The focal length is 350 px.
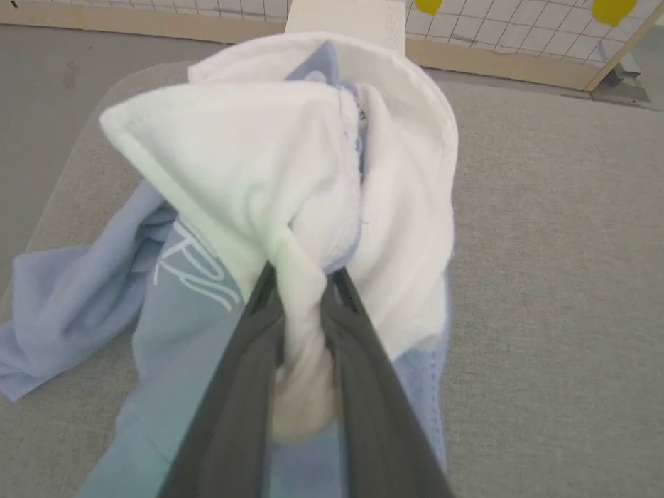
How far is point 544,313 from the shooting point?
20.9 cm

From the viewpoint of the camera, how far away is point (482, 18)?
0.695 metres

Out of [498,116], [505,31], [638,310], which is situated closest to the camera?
[638,310]

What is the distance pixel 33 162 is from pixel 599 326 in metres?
0.882

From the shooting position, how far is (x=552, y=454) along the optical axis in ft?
0.597

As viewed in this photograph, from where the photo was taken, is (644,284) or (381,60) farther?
(644,284)

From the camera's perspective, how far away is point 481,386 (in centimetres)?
19.0

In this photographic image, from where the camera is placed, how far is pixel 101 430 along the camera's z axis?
0.169 m

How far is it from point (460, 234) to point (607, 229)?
99mm

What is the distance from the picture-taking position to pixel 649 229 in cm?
24.2

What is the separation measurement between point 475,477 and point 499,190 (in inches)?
6.63

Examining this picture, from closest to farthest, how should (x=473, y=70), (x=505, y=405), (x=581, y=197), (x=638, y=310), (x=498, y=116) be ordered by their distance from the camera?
(x=505, y=405) < (x=638, y=310) < (x=581, y=197) < (x=498, y=116) < (x=473, y=70)

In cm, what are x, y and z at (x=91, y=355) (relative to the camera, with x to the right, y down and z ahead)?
(-13.7, 6.1, 18.3)

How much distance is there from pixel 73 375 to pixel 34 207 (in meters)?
0.597

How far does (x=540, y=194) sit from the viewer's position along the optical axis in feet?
0.801

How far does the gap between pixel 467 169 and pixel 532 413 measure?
5.95 inches

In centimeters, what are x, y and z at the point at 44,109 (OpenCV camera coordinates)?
(-62.5, -30.4, 66.4)

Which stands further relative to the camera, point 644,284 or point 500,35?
point 500,35

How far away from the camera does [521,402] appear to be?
189 millimetres

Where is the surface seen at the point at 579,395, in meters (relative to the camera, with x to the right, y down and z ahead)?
(0.129, 0.077, 0.194)

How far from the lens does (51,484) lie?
159 mm

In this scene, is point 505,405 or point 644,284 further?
point 644,284

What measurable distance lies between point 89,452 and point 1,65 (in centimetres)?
99.8
